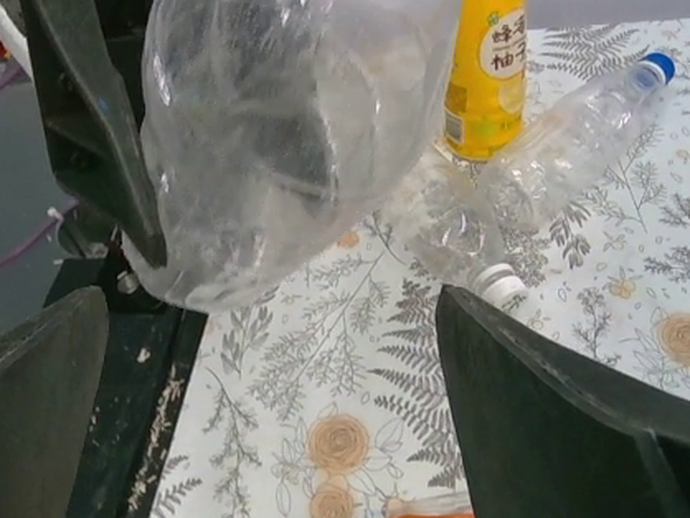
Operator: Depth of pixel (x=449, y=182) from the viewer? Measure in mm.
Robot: 562 millimeters.
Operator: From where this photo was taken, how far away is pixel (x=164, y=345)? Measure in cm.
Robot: 49.8 centimeters.
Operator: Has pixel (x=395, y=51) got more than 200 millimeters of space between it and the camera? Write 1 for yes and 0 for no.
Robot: 0
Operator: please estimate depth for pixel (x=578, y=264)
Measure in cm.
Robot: 49.2 centimeters.
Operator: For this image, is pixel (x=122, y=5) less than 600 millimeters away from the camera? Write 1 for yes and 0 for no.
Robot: 1
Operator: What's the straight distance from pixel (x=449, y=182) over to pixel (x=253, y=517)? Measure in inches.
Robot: 12.2 inches.
